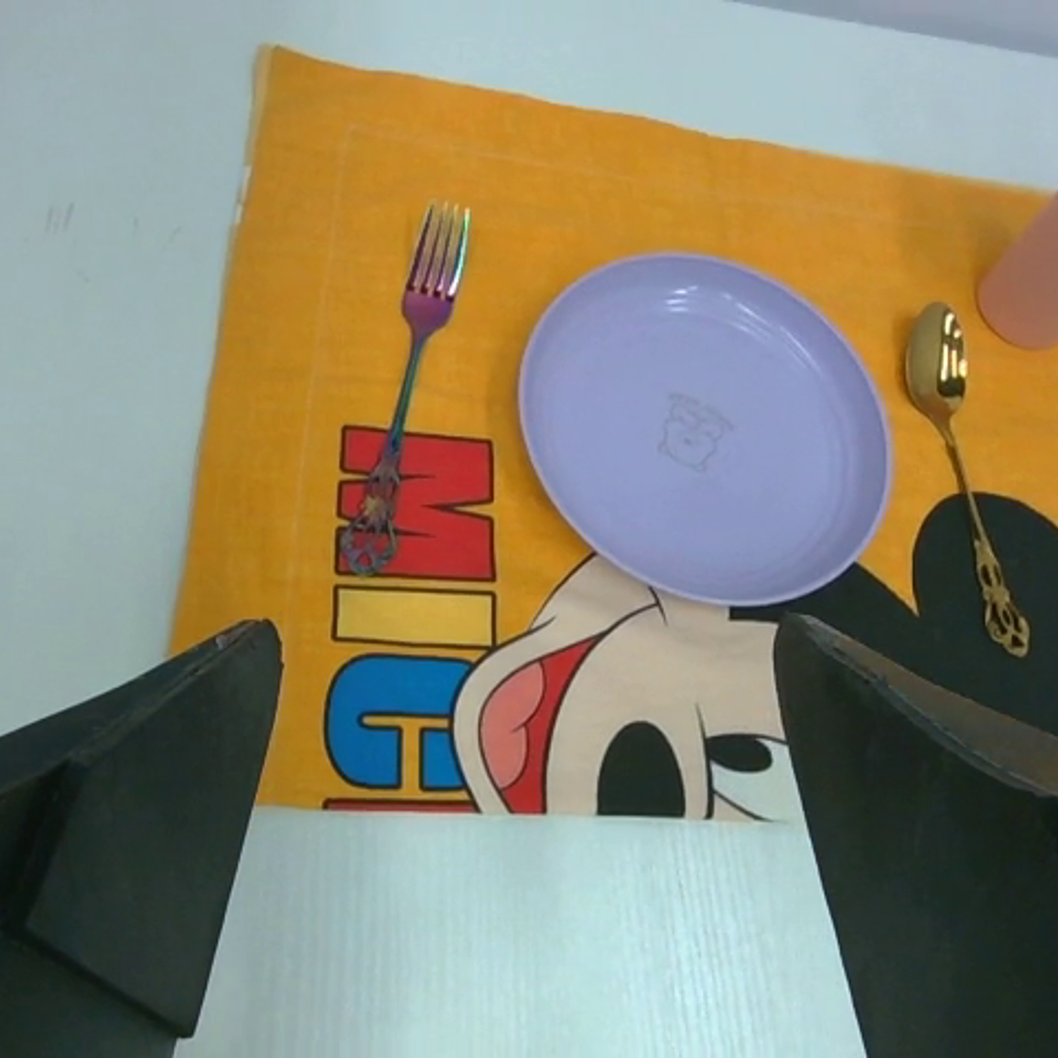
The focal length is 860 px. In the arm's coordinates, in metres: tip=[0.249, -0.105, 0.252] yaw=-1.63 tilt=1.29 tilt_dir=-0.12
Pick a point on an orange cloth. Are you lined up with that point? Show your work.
Orange cloth: at (567, 188)
Where the gripper would land if it went straight down: (400, 795)
Offset right in the picture: about 0.075 m
Offset up in the picture: about 0.342 m
Picture right, in the arm's axes = (cos(yaw), sin(yaw)) = (cos(-1.63), sin(-1.63)) = (-0.059, -0.998)
Picture up, in the arm's axes = (-sin(yaw), cos(yaw)) = (0.998, -0.059)
Move = offset right * picture right + offset up * picture up = 0.075 * (-0.059, -0.998) + 0.342 * (0.998, -0.059) = (0.337, -0.095) m
New position = tip + move = (0.249, -0.105) + (0.337, -0.095) = (0.586, -0.200) m
Length of the move = sqrt(0.337^2 + (-0.095)^2) = 0.350 m
Lined up (within 0.02 m)? 0.350 >= 0.02, so no
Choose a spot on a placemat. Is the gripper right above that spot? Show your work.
Placemat: at (499, 673)
Where the gripper would land if it went straight down: (400, 795)
Offset right in the picture: about 0.041 m
Offset up in the picture: about 0.055 m
Picture right, in the arm's axes = (cos(yaw), sin(yaw)) = (cos(-1.63), sin(-1.63)) = (-0.059, -0.998)
Picture up, in the arm's axes = (-sin(yaw), cos(yaw)) = (0.998, -0.059)
Move = offset right * picture right + offset up * picture up = 0.041 * (-0.059, -0.998) + 0.055 * (0.998, -0.059) = (0.052, -0.044) m
New position = tip + move = (0.249, -0.105) + (0.052, -0.044) = (0.301, -0.149) m
Length of the move = sqrt(0.052^2 + (-0.044)^2) = 0.068 m
Lined up (within 0.02 m)? 0.068 >= 0.02, so no
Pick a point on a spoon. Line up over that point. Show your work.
Spoon: at (935, 362)
Where the gripper would land if it went straight down: (400, 795)
Offset right in the picture: about 0.285 m
Offset up in the picture: about 0.242 m
Picture right, in the arm's axes = (cos(yaw), sin(yaw)) = (cos(-1.63), sin(-1.63)) = (-0.059, -0.998)
Picture up, in the arm's axes = (-sin(yaw), cos(yaw)) = (0.998, -0.059)
Move = offset right * picture right + offset up * picture up = 0.285 * (-0.059, -0.998) + 0.242 * (0.998, -0.059) = (0.225, -0.299) m
New position = tip + move = (0.249, -0.105) + (0.225, -0.299) = (0.474, -0.404) m
Length of the move = sqrt(0.225^2 + (-0.299)^2) = 0.374 m
Already lined up (within 0.02 m)? 0.374 >= 0.02, so no
